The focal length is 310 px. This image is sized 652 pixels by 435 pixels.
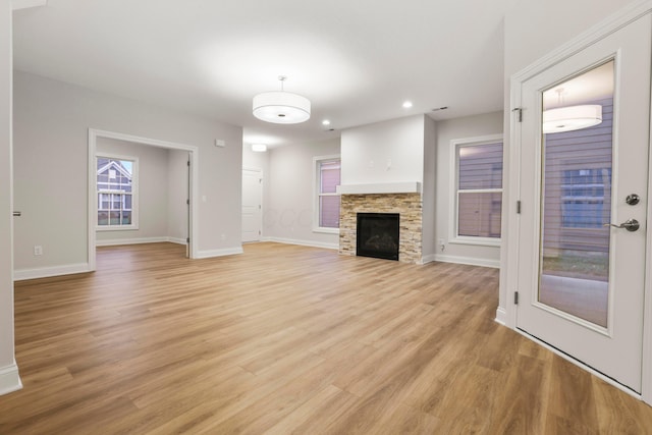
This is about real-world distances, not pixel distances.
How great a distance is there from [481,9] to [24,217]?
581cm

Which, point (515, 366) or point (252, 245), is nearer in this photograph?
point (515, 366)

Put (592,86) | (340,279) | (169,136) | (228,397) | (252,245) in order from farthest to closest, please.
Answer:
(252,245) > (169,136) > (340,279) > (592,86) > (228,397)

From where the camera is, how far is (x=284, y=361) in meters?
2.02

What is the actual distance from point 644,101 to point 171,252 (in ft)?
24.3

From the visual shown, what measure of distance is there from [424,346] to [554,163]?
163cm

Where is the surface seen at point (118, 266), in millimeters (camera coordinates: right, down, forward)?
(-3412, 805, 5156)

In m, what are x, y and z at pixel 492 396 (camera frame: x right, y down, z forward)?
(0.88, 0.95, 1.66)

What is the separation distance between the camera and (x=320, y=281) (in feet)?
13.9

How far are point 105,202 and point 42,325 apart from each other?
6.43 m

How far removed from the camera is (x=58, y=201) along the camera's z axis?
443cm

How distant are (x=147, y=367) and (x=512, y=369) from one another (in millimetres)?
2259

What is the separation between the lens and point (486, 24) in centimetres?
296

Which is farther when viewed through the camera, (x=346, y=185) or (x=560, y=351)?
(x=346, y=185)

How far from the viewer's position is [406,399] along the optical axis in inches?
63.9

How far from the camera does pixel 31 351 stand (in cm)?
209

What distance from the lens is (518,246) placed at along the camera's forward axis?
2.53 metres

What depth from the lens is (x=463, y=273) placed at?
4.95 m

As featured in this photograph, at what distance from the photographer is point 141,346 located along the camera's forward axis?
7.20 feet

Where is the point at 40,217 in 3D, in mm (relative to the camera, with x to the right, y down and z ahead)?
(-3891, 0, 4266)

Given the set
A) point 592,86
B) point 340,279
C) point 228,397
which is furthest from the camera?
point 340,279

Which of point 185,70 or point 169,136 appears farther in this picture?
point 169,136

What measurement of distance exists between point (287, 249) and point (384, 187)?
9.54 feet
